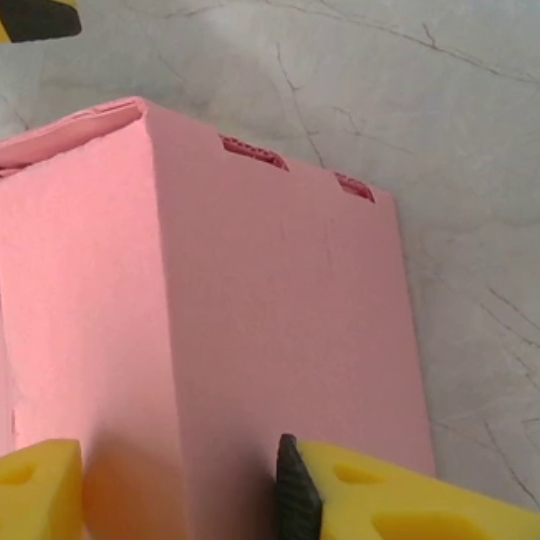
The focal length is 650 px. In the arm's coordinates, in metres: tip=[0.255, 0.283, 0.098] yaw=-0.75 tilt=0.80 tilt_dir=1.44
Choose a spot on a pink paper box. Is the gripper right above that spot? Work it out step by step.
Pink paper box: pixel (204, 303)
Going straight down, the gripper lands at: (186, 476)
Gap right in the picture ≈ 0.006 m
Gap up in the picture ≈ 0.025 m
Picture right, in the arm's axes = (cos(yaw), sin(yaw)) = (cos(-0.75), sin(-0.75)) = (0.732, -0.682)
Picture up, in the arm's axes = (-sin(yaw), cos(yaw)) = (0.682, 0.732)
Move = gap right × picture right + gap up × picture up = 0.006 × (0.732, -0.682) + 0.025 × (0.682, 0.732) = (0.021, 0.014) m
Goal = tip + move = (0.255, 0.283) + (0.021, 0.014) = (0.276, 0.297) m
Distance to move = √(0.021² + 0.014²) = 0.025 m
Lined up (within 0.02 m)? 0.025 ≥ 0.02, so no
